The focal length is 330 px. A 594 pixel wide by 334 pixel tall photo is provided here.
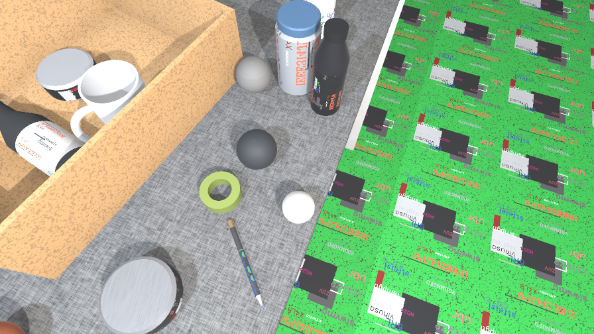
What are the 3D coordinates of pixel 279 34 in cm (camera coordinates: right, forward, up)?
(-2.4, 43.9, 17.8)

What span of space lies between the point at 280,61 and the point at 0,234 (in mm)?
377

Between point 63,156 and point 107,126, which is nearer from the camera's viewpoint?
point 107,126

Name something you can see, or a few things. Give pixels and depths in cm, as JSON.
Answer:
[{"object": "can", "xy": [140, 296], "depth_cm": 36.4}, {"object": "bottle", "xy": [330, 67], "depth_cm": 42.5}, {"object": "jar", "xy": [297, 45], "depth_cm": 43.6}]

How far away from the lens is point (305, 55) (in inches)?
17.94

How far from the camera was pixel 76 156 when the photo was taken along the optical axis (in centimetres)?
34.6

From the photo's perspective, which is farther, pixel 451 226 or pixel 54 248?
pixel 451 226

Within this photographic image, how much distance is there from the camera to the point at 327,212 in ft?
4.061

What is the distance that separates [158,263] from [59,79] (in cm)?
33.7

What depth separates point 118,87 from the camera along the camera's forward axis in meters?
0.464

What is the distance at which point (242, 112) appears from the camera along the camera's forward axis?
52.0 centimetres

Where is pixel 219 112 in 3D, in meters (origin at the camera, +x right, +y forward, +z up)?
(-0.124, 0.519, 0.087)

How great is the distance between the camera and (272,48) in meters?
0.583

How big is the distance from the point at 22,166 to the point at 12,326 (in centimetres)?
22.7

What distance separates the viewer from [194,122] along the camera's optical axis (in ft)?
1.643

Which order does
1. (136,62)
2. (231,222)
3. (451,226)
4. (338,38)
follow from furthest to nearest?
(451,226)
(136,62)
(231,222)
(338,38)

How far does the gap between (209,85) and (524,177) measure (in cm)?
134.2

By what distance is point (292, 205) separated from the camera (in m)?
0.409
